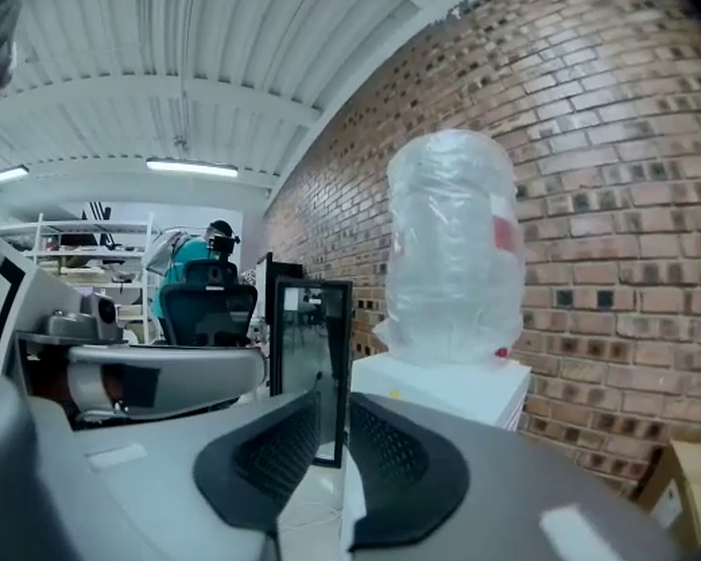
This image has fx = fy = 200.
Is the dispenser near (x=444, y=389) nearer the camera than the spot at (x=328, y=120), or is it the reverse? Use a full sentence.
Between the dispenser near (x=444, y=389) and the spot at (x=328, y=120), the one more in the foreground is the dispenser near (x=444, y=389).
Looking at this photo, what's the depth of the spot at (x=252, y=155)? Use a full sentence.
The estimated depth of the spot at (x=252, y=155) from the camera is 240.6 centimeters.
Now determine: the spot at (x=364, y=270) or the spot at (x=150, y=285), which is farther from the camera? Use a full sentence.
Between the spot at (x=364, y=270) and the spot at (x=150, y=285), the one lying at greater depth is the spot at (x=150, y=285).
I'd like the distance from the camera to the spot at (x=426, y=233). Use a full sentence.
Seen from the camera, the spot at (x=426, y=233) lies at a depth of 32.6 centimeters.
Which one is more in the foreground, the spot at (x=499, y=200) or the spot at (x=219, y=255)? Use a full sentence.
For the spot at (x=499, y=200) versus the spot at (x=219, y=255), closer to the camera is the spot at (x=499, y=200).
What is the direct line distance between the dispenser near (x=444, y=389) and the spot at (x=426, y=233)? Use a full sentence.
The Euclidean distance from the dispenser near (x=444, y=389) to the spot at (x=426, y=233) measures 24.0 centimeters.
